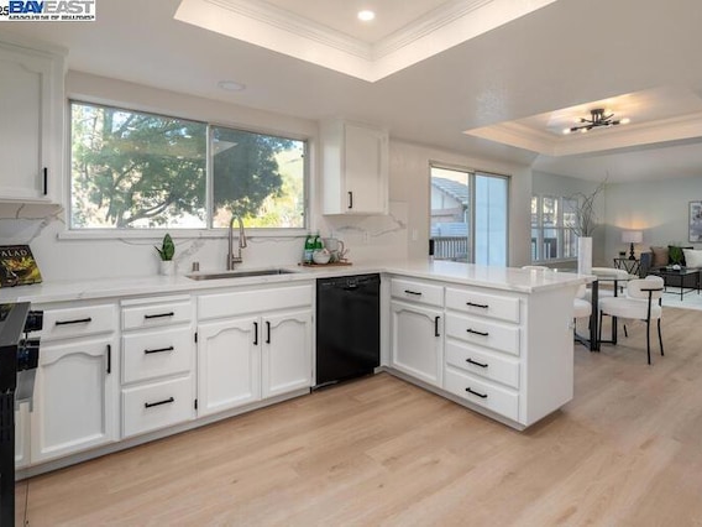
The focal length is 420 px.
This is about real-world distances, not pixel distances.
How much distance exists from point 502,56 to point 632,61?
2.57ft

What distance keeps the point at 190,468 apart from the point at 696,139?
5.40m

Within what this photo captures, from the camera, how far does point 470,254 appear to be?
5275mm

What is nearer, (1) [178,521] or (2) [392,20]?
(1) [178,521]

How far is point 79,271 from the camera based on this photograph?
259cm

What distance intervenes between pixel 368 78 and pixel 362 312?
5.35 ft

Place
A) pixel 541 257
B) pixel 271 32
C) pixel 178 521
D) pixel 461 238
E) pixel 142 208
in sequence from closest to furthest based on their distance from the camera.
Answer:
pixel 178 521, pixel 271 32, pixel 142 208, pixel 461 238, pixel 541 257

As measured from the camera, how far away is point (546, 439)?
2.29m

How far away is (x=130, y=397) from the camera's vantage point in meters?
2.24

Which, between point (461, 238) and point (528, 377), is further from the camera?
point (461, 238)

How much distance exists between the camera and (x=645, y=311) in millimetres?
3619

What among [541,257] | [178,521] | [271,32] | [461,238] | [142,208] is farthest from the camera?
[541,257]

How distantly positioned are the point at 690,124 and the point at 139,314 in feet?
17.3

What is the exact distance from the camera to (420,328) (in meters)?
3.01

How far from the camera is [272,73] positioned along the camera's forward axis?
2554 mm

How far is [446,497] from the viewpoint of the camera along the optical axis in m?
1.83

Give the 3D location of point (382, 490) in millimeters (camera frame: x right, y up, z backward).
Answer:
(146, -1034, -1891)

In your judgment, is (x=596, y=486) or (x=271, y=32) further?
(x=271, y=32)

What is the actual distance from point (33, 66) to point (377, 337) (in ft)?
8.64

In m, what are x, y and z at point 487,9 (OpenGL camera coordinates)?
(0.67, 1.23, -1.99)

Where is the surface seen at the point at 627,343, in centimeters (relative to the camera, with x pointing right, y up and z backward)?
(281, -81, -411)

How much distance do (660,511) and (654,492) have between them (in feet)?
0.44

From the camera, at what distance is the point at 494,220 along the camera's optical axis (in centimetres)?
562
